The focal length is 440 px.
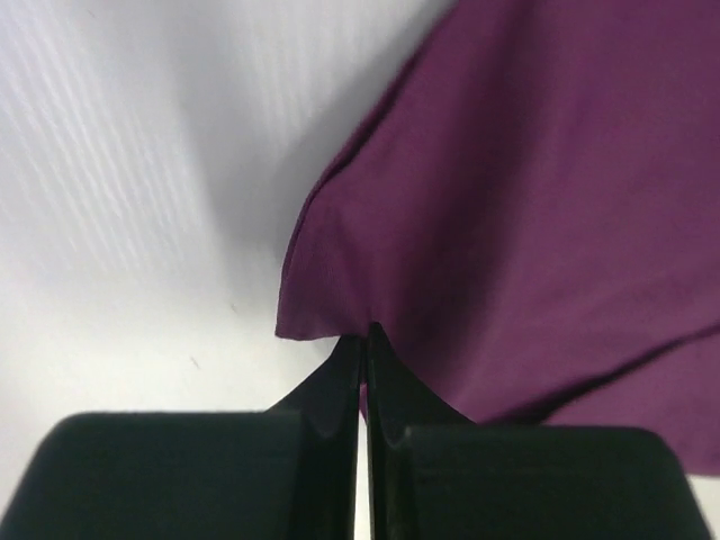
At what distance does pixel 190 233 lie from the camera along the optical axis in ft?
0.421

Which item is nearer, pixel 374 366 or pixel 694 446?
pixel 374 366

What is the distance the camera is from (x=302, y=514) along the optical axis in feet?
0.117

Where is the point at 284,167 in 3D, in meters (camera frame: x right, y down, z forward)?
(-0.023, -0.029, 0.119)

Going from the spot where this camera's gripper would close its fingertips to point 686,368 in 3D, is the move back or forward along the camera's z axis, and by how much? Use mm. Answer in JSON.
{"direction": "forward", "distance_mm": 49}

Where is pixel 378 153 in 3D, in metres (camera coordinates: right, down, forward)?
(0.003, -0.032, 0.119)

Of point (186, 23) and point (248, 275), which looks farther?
point (248, 275)

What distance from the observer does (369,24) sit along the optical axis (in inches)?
3.97

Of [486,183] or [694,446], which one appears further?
[694,446]

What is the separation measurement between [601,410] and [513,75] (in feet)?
0.542

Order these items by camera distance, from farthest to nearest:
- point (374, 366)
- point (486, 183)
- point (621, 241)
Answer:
point (621, 241), point (486, 183), point (374, 366)

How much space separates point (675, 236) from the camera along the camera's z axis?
5.95 inches

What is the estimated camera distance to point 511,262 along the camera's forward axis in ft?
0.458

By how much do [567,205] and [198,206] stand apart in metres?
0.111

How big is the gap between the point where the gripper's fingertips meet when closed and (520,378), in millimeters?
79

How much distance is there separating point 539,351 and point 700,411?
11.1 centimetres

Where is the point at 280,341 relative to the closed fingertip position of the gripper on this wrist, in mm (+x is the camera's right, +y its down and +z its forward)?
(-31, 5, 13)

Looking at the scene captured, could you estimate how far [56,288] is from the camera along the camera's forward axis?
13.4 cm

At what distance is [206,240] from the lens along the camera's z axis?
0.131 meters

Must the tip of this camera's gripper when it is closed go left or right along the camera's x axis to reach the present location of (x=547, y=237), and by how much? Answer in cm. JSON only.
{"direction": "right", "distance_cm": 5.9}

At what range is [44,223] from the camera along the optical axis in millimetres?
120

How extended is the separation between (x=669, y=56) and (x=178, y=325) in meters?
0.167

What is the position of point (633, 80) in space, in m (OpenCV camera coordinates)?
(0.071, -0.052, 0.116)

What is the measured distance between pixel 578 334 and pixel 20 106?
0.192 metres

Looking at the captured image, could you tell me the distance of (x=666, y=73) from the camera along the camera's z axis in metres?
0.116

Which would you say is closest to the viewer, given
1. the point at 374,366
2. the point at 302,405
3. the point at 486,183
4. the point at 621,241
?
the point at 302,405

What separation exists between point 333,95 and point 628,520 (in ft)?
0.343
